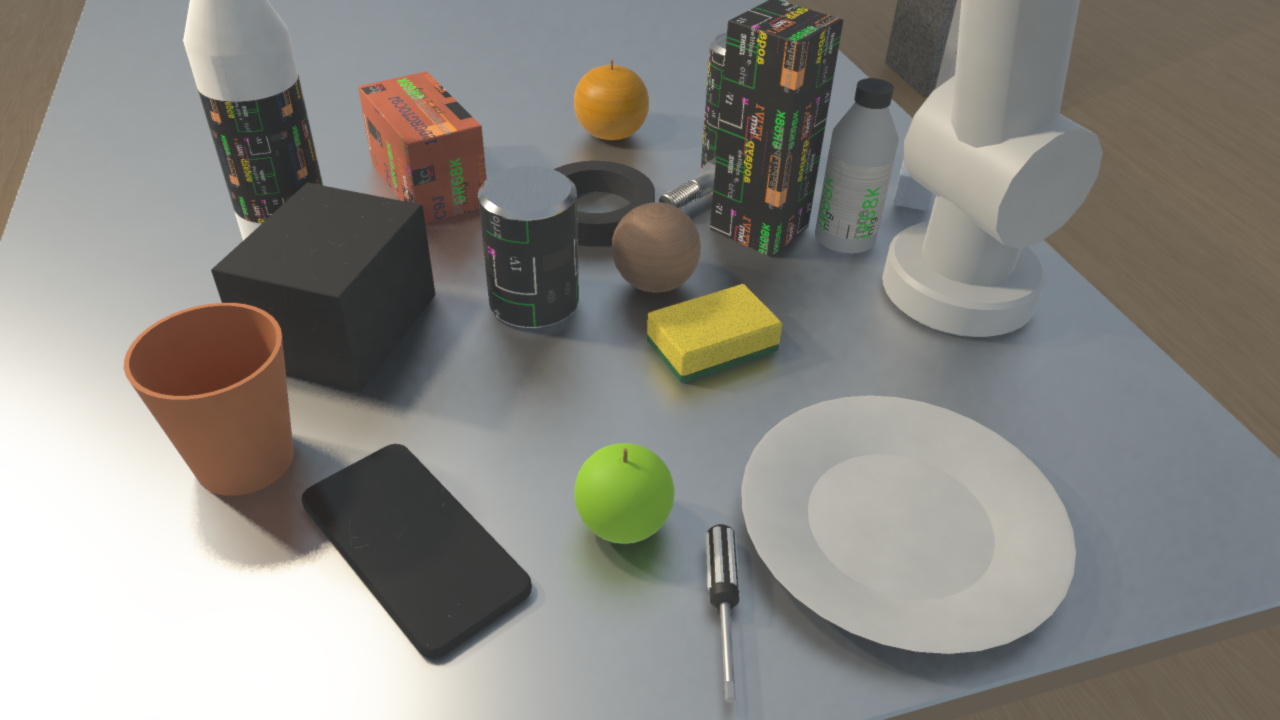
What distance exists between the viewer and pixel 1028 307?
759 mm

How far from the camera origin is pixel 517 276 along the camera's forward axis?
0.723 metres

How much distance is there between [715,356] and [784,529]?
0.163 m

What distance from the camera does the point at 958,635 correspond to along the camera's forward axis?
54.2 cm

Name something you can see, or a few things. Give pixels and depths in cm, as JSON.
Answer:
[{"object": "can", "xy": [530, 245], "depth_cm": 70.4}, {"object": "sponge", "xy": [713, 332], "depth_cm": 71.9}]

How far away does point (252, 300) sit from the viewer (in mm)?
671

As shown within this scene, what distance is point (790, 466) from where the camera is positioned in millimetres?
642

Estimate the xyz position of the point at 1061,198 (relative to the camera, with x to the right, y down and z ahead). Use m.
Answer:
(0.314, -0.120, 0.706)

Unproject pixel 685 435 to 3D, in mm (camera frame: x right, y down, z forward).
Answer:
(32, 54, 677)

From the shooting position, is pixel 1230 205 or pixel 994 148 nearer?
pixel 994 148

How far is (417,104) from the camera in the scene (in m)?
0.867

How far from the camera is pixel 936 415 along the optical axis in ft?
2.214

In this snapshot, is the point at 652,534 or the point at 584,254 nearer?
the point at 652,534

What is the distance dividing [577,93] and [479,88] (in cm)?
17.0

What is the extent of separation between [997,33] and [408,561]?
506mm

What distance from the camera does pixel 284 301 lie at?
661 millimetres

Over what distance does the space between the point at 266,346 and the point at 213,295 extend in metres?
0.199

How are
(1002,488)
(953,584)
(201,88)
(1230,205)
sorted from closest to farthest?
(953,584) < (1002,488) < (201,88) < (1230,205)
